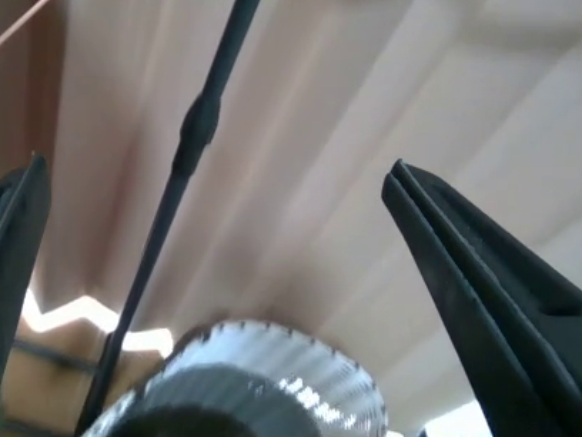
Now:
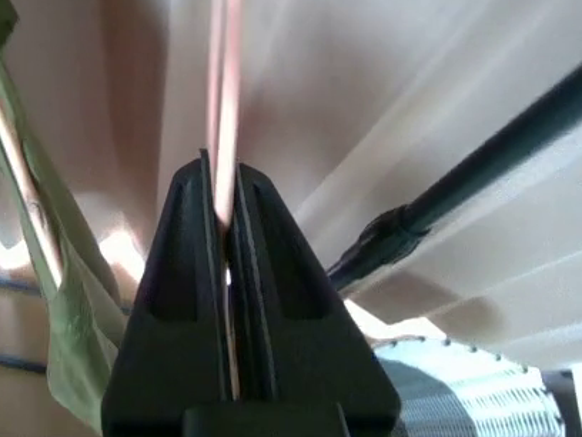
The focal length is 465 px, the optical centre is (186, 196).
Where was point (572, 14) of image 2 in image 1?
[343, 40]
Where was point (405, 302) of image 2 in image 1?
hidden
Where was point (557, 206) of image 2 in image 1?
[368, 211]
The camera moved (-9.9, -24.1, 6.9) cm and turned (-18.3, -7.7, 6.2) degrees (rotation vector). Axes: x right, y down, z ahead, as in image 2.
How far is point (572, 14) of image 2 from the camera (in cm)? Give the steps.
Match in image 1: (343, 40)
Lens distortion: too large to triangulate
Depth ~ 40.7 cm
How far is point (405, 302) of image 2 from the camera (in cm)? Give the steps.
Match in image 1: hidden, so can't triangulate
Depth ~ 92.7 cm
